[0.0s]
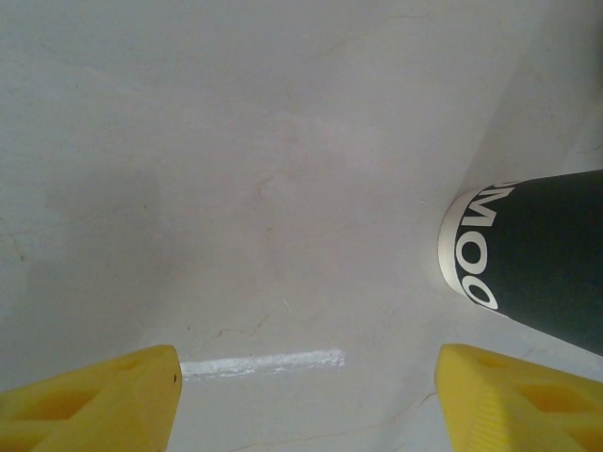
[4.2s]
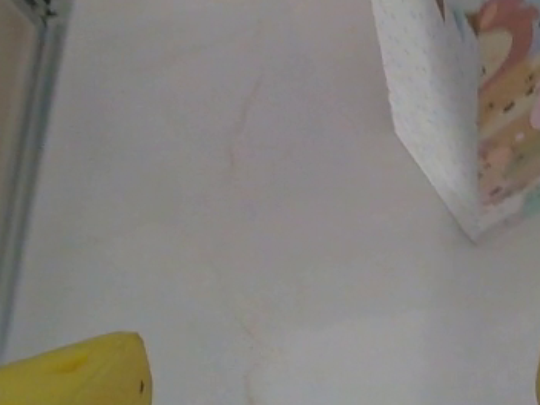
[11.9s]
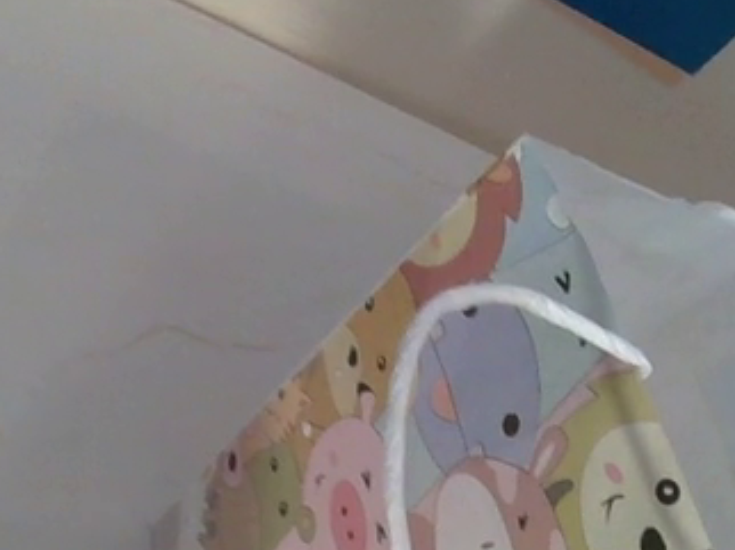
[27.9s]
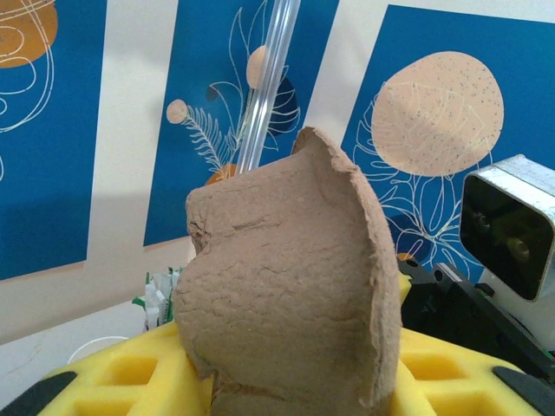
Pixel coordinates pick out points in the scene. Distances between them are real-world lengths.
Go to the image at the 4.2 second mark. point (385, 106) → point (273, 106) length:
96 mm
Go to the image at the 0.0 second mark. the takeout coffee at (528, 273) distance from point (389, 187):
67 mm
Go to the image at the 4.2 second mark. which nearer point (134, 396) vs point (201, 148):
Point (134, 396)
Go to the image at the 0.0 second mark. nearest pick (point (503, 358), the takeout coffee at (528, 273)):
Point (503, 358)
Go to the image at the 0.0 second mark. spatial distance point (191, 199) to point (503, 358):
106 mm
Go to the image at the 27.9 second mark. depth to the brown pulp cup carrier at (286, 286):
66 mm
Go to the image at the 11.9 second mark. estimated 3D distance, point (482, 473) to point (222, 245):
344 mm
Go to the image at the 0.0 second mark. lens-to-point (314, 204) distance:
156 mm
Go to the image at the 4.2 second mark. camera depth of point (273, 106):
513 mm
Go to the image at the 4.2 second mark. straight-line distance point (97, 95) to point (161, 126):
84 mm
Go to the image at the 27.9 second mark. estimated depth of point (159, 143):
688 mm
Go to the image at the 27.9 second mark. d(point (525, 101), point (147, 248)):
786 mm
